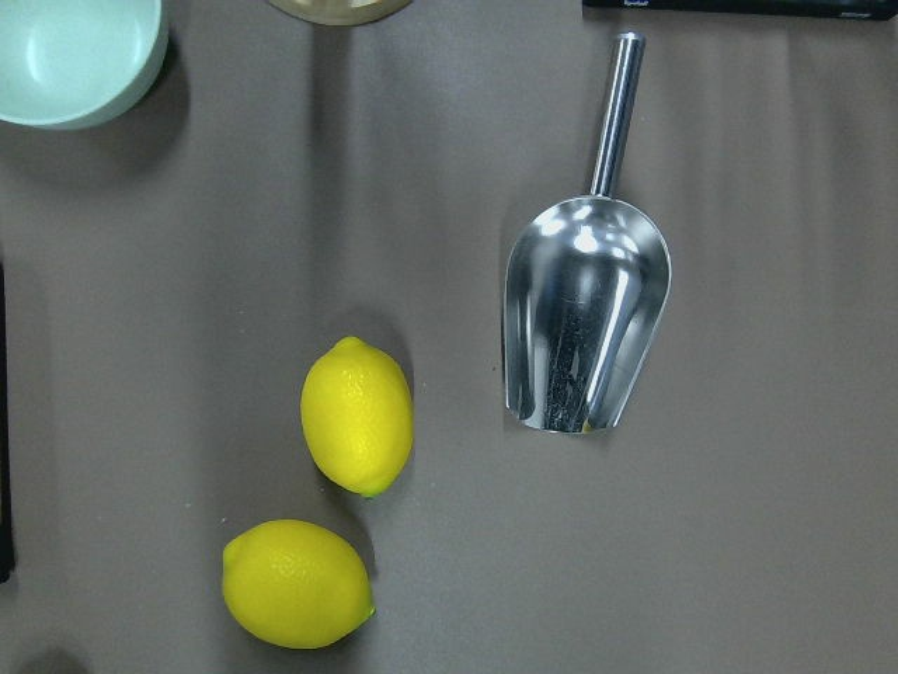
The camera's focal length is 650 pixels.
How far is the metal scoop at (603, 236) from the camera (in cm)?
38.0
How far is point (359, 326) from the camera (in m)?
0.42
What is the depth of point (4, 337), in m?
0.41
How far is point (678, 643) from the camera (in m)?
0.42
